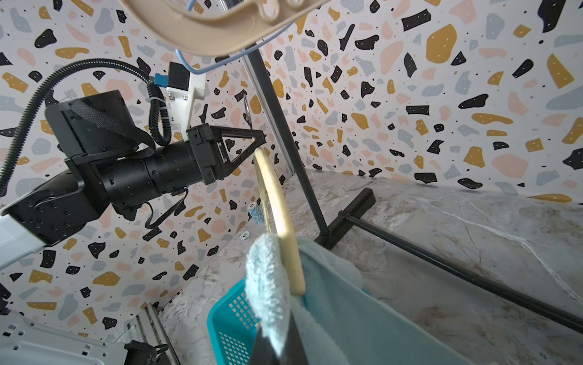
The spot at (300,332) and the spot at (50,71): which is further from the camera? -> the spot at (50,71)
What's the camera's distance to the spot at (405,22) (cm)? Round it. -> around 51 cm
Depth of the spot at (508,196) from the viewer (cm)? Round it. -> around 55 cm
